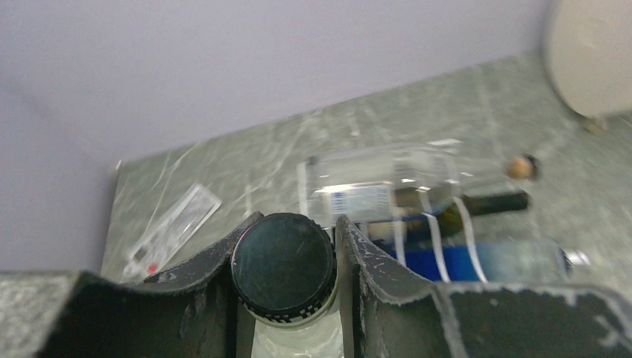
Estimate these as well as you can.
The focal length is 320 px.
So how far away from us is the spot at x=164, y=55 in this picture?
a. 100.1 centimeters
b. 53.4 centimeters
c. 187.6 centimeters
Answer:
b. 53.4 centimeters
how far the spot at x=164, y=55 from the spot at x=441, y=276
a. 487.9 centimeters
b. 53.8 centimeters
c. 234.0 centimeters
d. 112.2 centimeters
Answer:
b. 53.8 centimeters
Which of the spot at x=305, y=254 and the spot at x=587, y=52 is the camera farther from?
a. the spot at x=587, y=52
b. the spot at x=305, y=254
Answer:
a. the spot at x=587, y=52
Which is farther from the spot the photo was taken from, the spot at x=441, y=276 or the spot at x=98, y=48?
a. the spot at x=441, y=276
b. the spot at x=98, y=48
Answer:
b. the spot at x=98, y=48
